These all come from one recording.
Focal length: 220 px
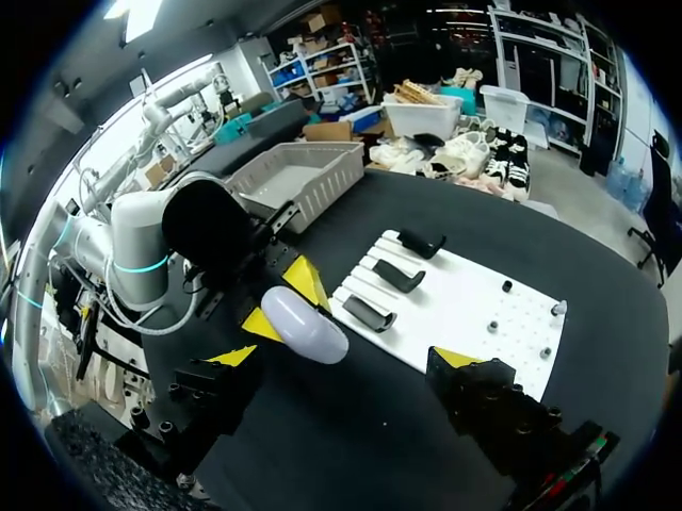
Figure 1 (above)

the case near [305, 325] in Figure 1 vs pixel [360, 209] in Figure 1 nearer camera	the case near [305, 325] in Figure 1
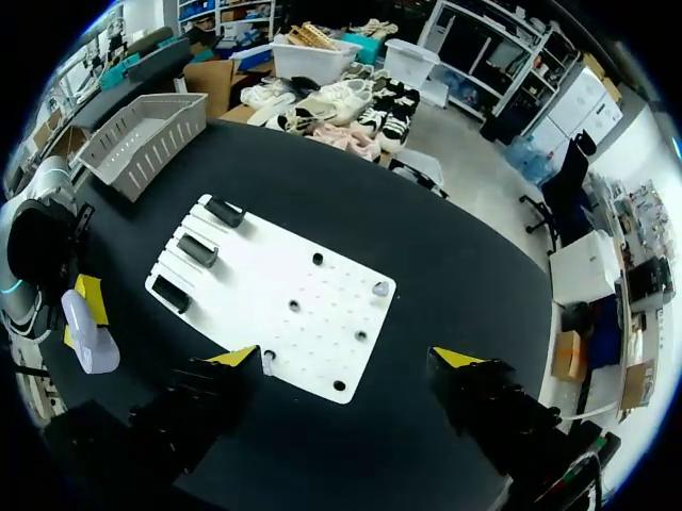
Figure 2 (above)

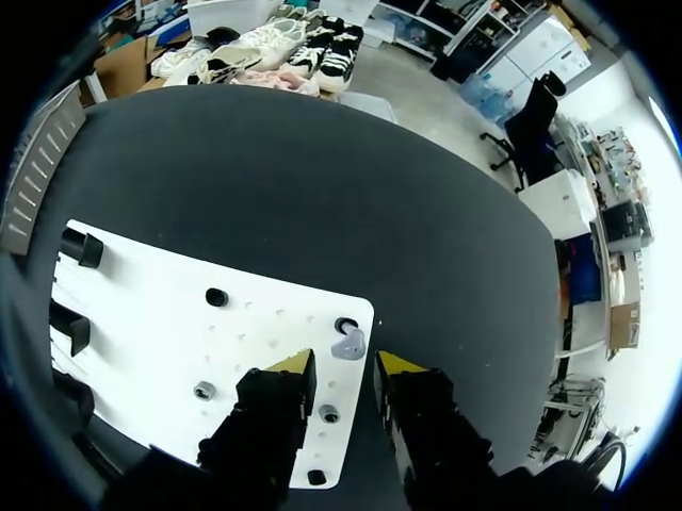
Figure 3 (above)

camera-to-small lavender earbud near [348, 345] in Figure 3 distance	0.107 m
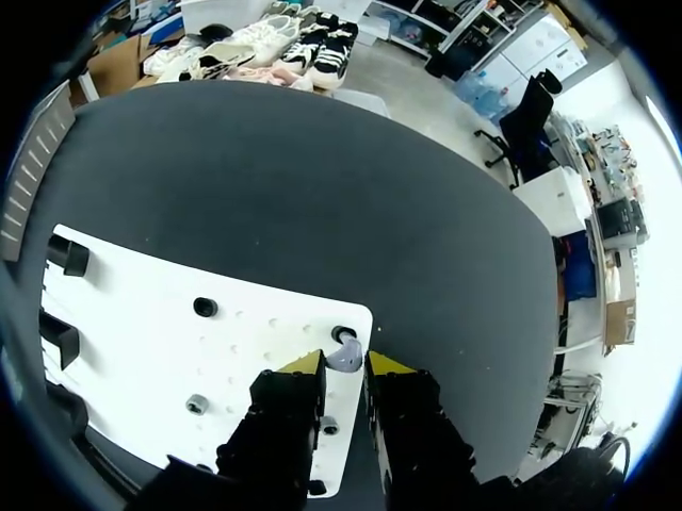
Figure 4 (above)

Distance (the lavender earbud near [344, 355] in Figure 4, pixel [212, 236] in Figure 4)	0.107 m
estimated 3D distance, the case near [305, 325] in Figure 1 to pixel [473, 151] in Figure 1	0.973 m
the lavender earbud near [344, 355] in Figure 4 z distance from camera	0.092 m
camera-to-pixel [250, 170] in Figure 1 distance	0.582 m
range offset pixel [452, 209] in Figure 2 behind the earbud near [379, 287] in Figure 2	0.118 m
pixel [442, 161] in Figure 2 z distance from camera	1.589 m
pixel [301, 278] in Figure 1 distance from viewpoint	0.147 m
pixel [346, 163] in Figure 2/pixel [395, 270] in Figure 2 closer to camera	pixel [395, 270] in Figure 2
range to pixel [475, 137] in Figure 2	1.929 m
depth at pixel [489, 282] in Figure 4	0.196 m
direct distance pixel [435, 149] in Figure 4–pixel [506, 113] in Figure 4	2.835 m
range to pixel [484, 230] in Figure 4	0.207 m
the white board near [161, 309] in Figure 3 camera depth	0.106 m
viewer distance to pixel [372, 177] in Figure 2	0.341 m
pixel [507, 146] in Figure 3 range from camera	1.590 m
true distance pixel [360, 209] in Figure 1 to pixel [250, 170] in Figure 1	0.394 m
